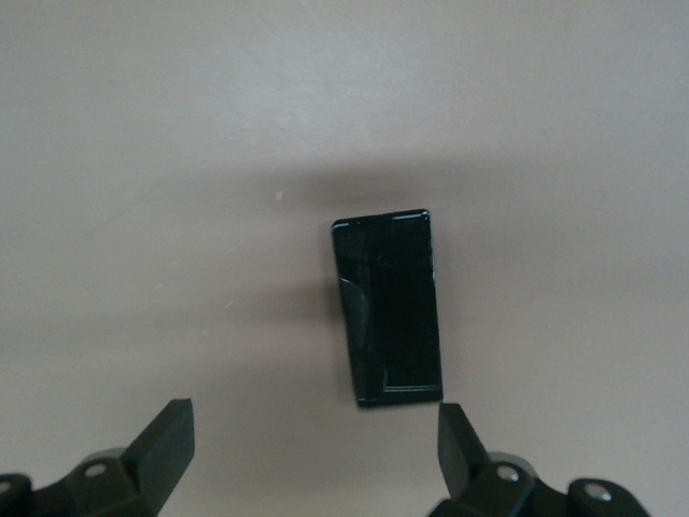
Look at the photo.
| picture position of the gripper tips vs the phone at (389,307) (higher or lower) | Lower. |
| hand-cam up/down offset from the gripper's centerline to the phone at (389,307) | Up by 0.7 cm. |
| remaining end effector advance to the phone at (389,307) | 15.1 cm. |
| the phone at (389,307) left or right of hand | Right. |
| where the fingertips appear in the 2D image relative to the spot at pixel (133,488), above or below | Above. |
